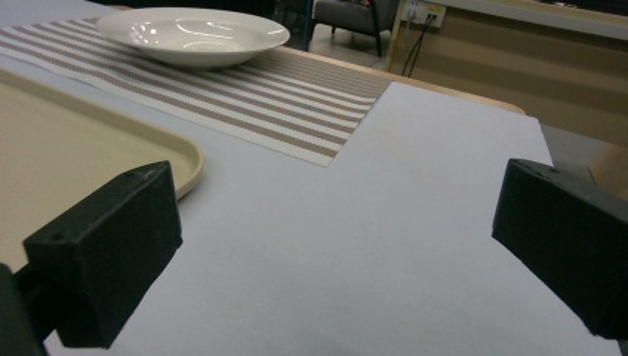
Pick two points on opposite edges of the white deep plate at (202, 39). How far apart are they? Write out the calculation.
Real size ≈ 18.4 cm
Opposite edges: (99, 32), (282, 43)
Apparent size = √((282 - 99)² + (43 - 32)²) = 183 px
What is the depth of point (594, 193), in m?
0.068
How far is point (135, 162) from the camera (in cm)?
20.7
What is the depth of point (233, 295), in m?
0.145
